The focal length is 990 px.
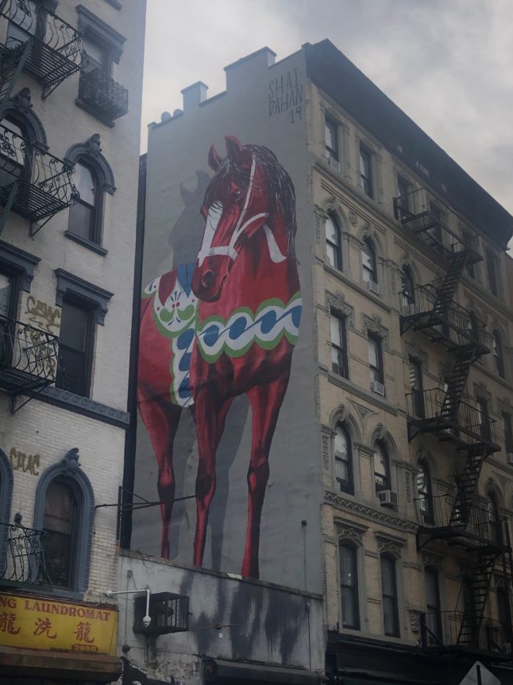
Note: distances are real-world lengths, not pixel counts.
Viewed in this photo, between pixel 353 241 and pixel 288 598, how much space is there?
1301 cm

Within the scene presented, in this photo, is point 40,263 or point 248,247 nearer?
point 40,263

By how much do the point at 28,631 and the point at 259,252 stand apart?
1697 cm

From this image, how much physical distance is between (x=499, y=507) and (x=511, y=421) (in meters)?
4.70

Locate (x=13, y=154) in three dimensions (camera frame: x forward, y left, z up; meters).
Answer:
(20.17, 4.97, 3.83)

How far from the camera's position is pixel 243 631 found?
2250cm

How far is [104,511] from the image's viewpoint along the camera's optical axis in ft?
65.0

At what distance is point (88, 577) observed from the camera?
750 inches

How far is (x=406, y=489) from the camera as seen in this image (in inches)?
1235

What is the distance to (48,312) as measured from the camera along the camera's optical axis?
20078 millimetres

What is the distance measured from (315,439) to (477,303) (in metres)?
15.9

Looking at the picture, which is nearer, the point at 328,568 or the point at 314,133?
the point at 328,568

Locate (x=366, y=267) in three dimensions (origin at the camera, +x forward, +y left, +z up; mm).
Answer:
(33538, -3717, 2537)

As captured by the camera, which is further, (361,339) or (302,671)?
(361,339)

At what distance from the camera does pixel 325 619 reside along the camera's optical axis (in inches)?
1016

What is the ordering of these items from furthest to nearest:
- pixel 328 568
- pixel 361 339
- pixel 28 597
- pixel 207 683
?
pixel 361 339
pixel 328 568
pixel 207 683
pixel 28 597

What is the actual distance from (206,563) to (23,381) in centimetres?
1260

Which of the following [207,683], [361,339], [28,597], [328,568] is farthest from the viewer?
[361,339]

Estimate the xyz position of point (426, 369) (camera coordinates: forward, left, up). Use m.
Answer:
(35.10, -6.02, -0.97)

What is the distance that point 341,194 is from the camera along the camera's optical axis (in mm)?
32866

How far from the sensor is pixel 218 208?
110 ft

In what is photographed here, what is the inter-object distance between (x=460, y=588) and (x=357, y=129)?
16.2 m

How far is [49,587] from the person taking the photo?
17.4 m
